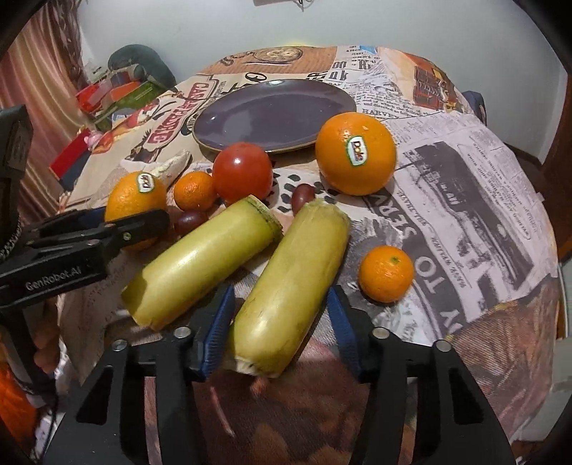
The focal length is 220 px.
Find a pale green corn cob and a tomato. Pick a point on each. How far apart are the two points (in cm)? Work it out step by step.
Pale green corn cob: pixel (290, 290), depth ≈ 10.1 cm
Tomato: pixel (242, 172), depth ≈ 14.7 cm
Difference across the image ≈ 7.6 cm
Depth difference = 14.7 - 10.1 = 4.6 cm
Distance = √(difference across the image² + depth difference²) = √(7.6² + 4.6²) = 8.9 cm
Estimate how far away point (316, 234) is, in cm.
11.8
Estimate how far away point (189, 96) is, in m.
0.37
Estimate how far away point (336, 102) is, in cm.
22.2
